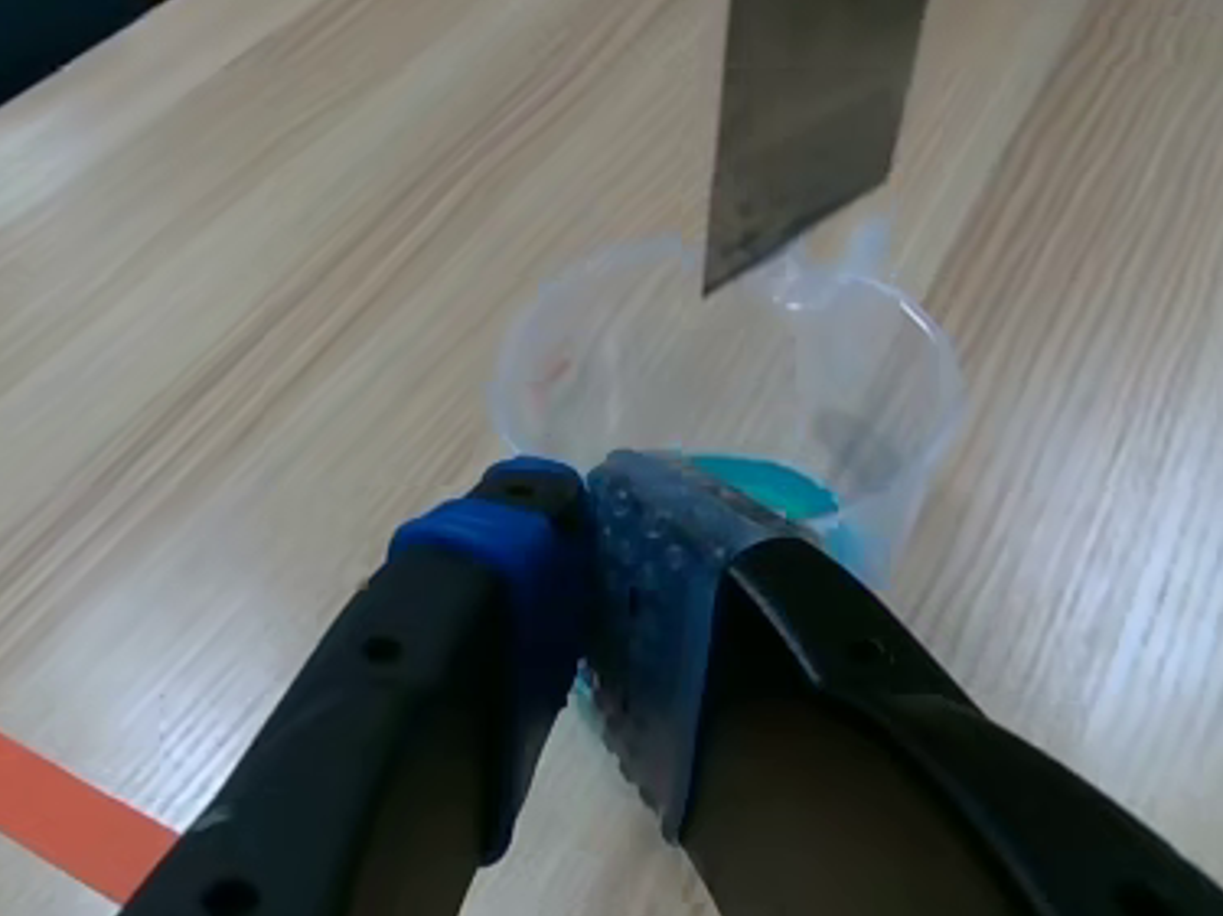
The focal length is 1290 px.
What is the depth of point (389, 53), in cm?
57.7
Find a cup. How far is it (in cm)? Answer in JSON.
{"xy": [803, 383], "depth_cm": 31.3}
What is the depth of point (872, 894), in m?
0.07
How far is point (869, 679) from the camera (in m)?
0.08
